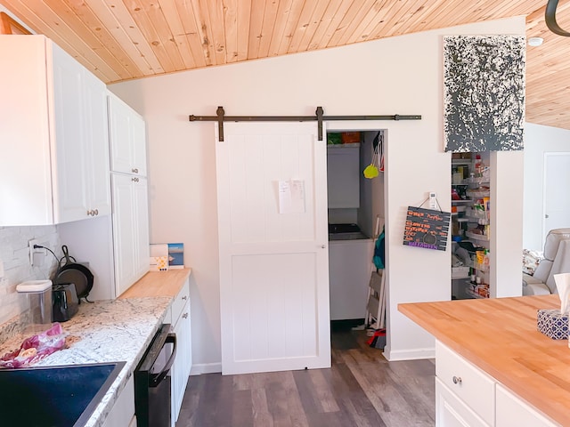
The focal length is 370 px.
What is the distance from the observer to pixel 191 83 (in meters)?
2.94

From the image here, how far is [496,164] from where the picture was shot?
318cm

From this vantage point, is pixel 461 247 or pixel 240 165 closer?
pixel 240 165

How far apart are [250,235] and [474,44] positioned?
2.43 meters

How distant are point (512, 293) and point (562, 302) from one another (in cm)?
226

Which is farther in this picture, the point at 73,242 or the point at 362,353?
the point at 362,353

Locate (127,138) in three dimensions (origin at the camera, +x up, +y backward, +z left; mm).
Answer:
(482, -2393, 1007)

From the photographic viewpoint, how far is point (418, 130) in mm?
3131

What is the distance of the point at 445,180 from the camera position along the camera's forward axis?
317 centimetres

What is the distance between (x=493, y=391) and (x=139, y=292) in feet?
6.31

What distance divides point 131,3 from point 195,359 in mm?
2539

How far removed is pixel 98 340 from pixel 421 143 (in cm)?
273

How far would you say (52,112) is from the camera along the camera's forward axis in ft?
4.76

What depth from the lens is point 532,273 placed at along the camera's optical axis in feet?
13.8

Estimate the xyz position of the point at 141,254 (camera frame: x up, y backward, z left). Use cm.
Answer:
(-29, -265, 102)

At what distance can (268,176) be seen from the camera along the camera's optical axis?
2955 mm

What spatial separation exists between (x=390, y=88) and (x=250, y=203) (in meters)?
1.50

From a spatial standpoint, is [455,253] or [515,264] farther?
[455,253]

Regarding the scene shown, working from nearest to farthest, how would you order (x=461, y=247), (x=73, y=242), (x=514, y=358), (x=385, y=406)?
(x=514, y=358), (x=73, y=242), (x=385, y=406), (x=461, y=247)

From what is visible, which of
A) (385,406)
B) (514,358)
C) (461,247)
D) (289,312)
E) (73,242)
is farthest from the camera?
(461,247)

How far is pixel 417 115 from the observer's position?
311 cm

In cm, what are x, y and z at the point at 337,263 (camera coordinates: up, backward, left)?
(-53, -391, -55)

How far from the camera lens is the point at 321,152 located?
2.99m
